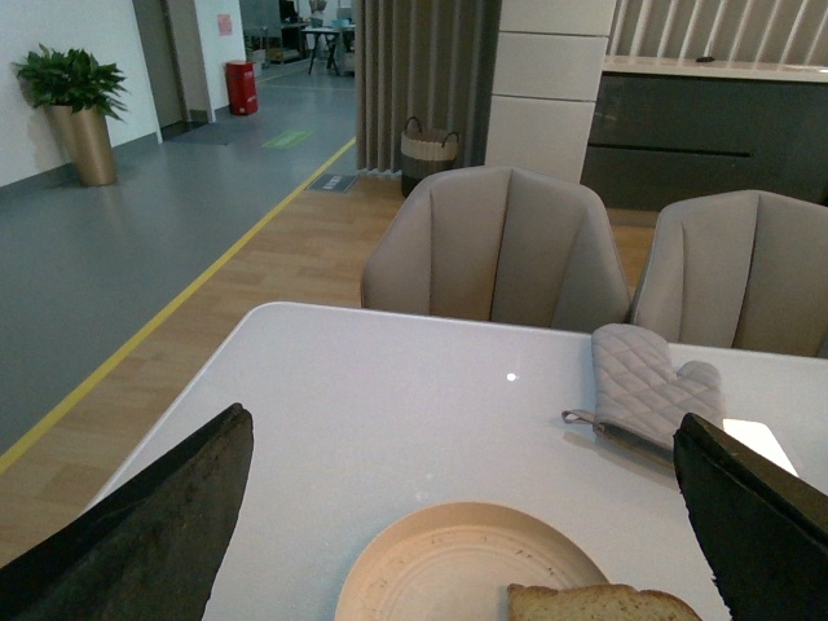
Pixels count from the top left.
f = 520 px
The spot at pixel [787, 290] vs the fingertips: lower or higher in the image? In the image, the spot at pixel [787, 290] appears higher than the fingertips.
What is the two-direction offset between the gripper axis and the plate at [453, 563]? Shift 0.026 meters right and 0.332 meters down.
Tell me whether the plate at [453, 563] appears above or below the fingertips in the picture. In the picture, the plate at [453, 563] is below the fingertips.
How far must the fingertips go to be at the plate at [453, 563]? 0.387 meters, roughly.
